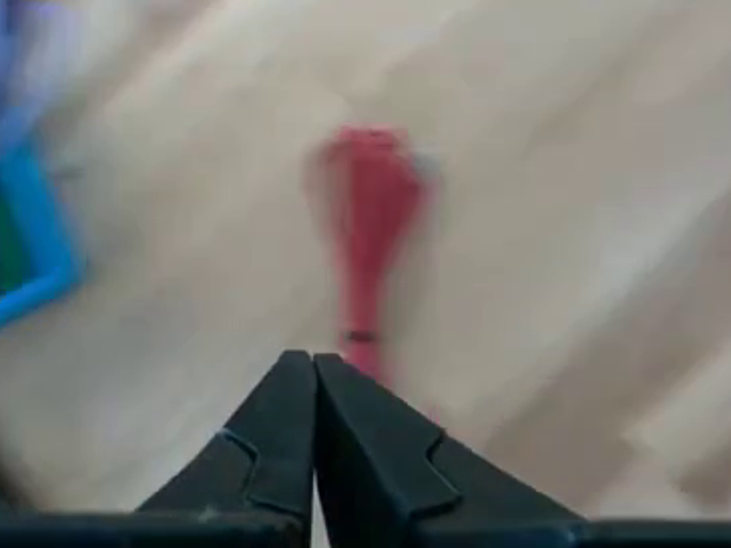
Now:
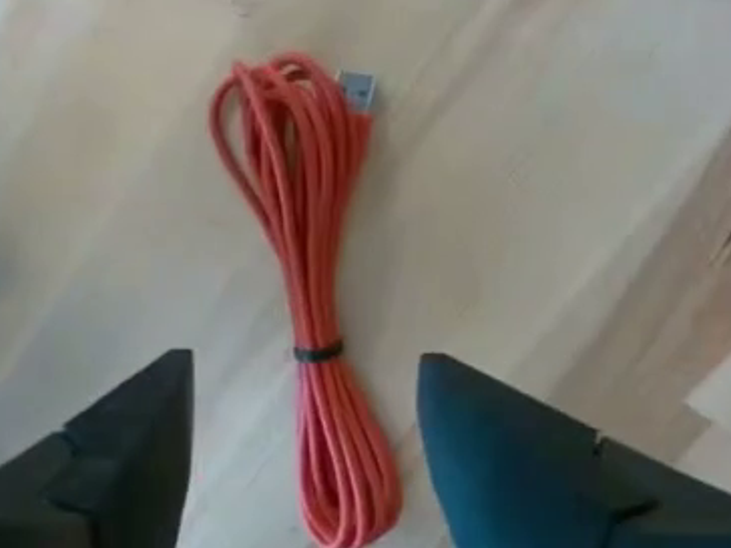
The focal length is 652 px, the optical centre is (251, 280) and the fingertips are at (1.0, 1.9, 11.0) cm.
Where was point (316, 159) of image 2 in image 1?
[385, 203]
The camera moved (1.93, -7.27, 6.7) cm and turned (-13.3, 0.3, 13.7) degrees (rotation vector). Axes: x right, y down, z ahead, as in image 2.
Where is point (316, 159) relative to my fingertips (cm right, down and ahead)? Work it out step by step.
Same point in image 1: (385, 203)
Lens distortion: small
Corrected for the turn = (385, 203) rotated by (13.3, -0.3, -13.7) degrees = (348, 12)
Parallax in y = 12 − 159 = -147 px
Pixels from centre = 12 − 280 = -268 px
Depth = (focal length × move down − pixels from centre × move ahead) / parallax = (652 × (-7.27) − (-268) × 6.7) / (-147) = (-4740.04 − (-1795.6)) / (-147) = -2944.44 / (-147) = 20.0 cm
Right of the camera = (x − centre x) × depth / focal length = (316 − 251) × 20.0 / 652 = 2.0 cm
Down from the camera = (y − centre y) × depth / focal length = (159 − 280) × 20.0 / 652 = -3.7 cm
Offset = (right, down, depth) − fingertips = (2.0, -3.7, 20.0) − (1.0, 1.9, 11.0) = (1.0, -5.6, 9.0) cm
Between the fingers? no
